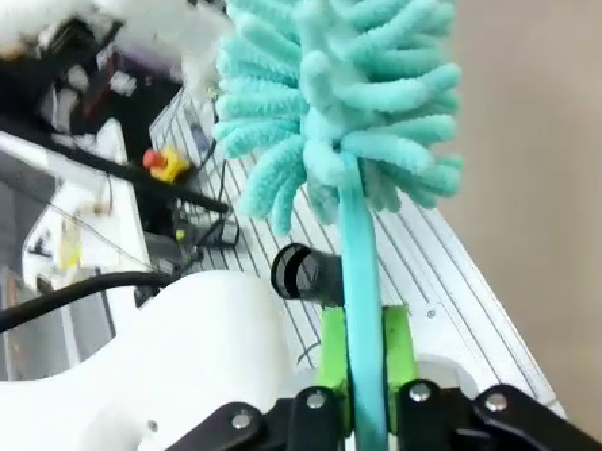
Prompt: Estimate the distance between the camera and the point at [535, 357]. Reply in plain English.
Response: The point at [535, 357] is at a depth of 15.8 inches.

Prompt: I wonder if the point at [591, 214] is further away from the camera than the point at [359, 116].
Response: yes

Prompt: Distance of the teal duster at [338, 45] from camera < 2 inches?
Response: no

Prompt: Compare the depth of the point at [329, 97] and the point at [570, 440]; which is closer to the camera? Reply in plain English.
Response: Between the point at [329, 97] and the point at [570, 440], the one that comes first in depth is the point at [570, 440].

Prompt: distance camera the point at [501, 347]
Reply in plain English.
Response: The point at [501, 347] has a depth from the camera of 19.5 inches.

